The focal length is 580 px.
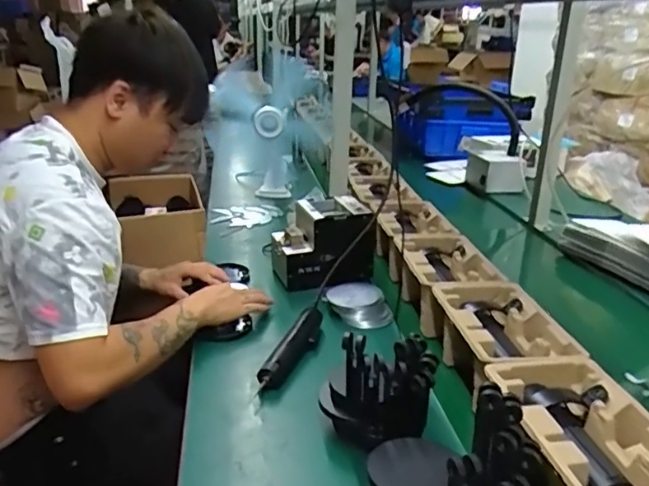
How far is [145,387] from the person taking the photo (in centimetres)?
96.2

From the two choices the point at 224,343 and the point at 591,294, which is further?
the point at 591,294

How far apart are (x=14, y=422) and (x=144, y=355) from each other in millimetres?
285

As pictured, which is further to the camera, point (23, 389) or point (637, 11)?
point (637, 11)

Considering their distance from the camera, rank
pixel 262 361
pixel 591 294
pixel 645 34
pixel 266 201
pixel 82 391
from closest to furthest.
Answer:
pixel 82 391 < pixel 262 361 < pixel 591 294 < pixel 266 201 < pixel 645 34

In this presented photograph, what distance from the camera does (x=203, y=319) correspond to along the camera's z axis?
941 millimetres

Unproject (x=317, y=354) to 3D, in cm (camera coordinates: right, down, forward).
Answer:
(-1.1, 17.5, 91.4)

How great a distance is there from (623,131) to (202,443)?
217.6cm

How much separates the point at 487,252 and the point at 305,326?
106.8cm

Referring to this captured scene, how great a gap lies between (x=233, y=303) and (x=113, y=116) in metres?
0.358

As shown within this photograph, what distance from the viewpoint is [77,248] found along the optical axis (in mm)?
778

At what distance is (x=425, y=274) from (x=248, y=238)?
527mm

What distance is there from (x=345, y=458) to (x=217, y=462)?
0.154 m

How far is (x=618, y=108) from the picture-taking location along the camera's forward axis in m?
2.313

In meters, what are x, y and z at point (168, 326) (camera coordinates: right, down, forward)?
(-0.230, 0.123, 0.854)

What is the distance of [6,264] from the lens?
79.5 centimetres

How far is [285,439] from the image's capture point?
73.3cm

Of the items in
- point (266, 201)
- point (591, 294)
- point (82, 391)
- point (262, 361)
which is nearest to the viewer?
point (82, 391)

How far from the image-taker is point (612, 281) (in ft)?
4.087

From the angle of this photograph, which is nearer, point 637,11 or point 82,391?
point 82,391

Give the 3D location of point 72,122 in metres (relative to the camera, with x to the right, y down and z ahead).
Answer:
(-0.416, -0.200, 0.960)

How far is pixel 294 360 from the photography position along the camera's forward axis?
0.878m

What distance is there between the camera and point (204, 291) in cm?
97.2
